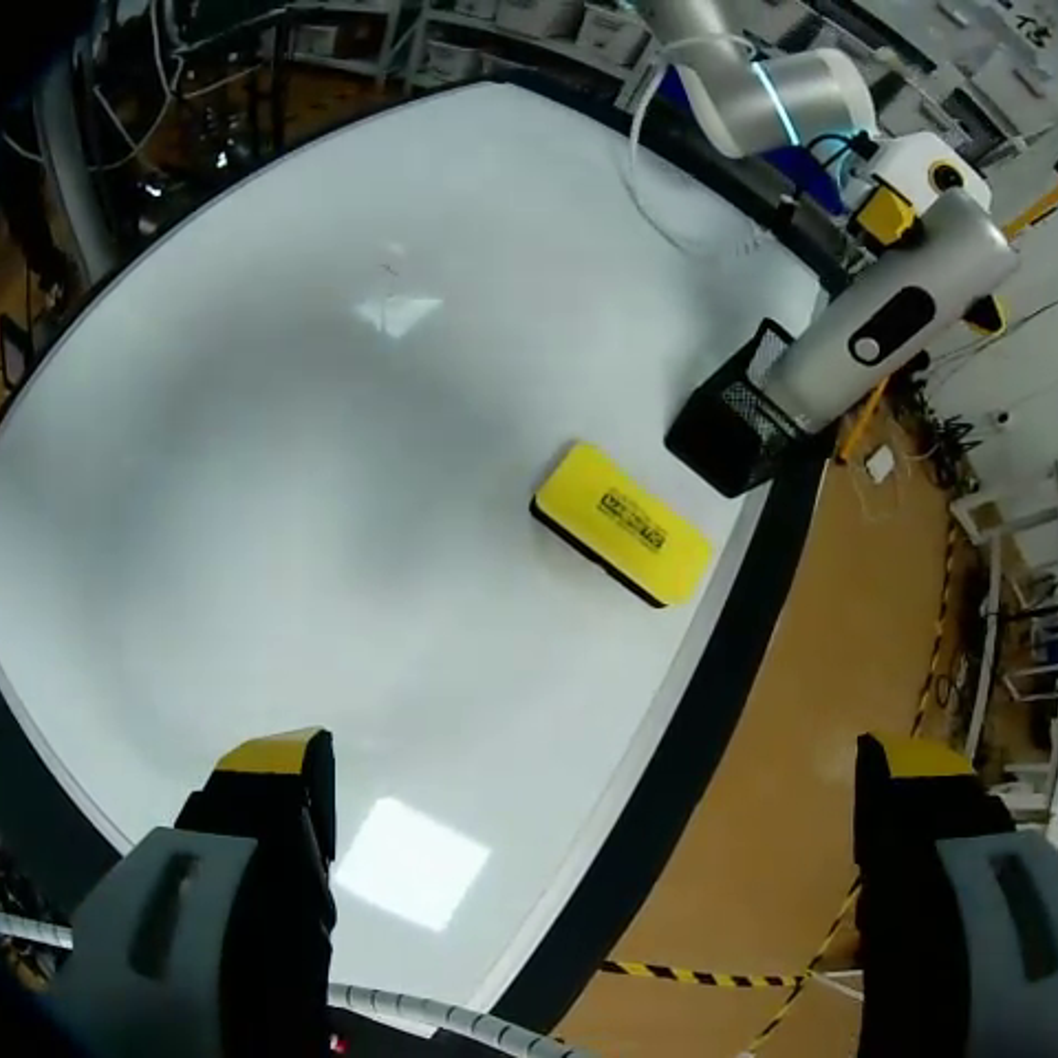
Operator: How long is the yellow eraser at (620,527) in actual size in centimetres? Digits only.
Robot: 10.9
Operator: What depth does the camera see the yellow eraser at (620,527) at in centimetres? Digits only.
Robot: 27.1
